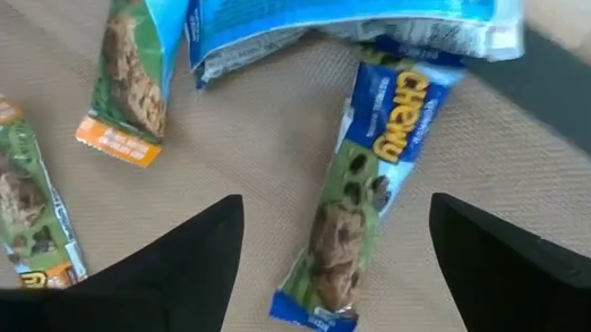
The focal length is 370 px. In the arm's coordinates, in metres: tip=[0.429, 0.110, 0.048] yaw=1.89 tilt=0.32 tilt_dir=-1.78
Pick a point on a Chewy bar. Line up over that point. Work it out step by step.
Chewy bar: pixel (33, 224)
Where the gripper would land: (353, 177)
Offset right in the image ≈ -0.156 m
Offset up in the image ≈ -0.035 m
Image right, in the arm's axes = (cos(yaw), sin(yaw)) = (cos(1.89), sin(1.89)) = (-0.314, 0.949)
Image up, in the arm's axes = (-sin(yaw), cos(yaw)) = (-0.949, -0.314)
Move = offset right * image right + offset up * image up = -0.156 * (-0.314, 0.949) + (-0.035) * (-0.949, -0.314) = (0.082, -0.137) m
New position = tip + move = (0.429, 0.110) + (0.082, -0.137) = (0.511, -0.027) m
Length of the move = sqrt(0.082^2 + (-0.137)^2) = 0.160 m
Lined up before moving (within 0.02 m)? 0.160 >= 0.02, so no
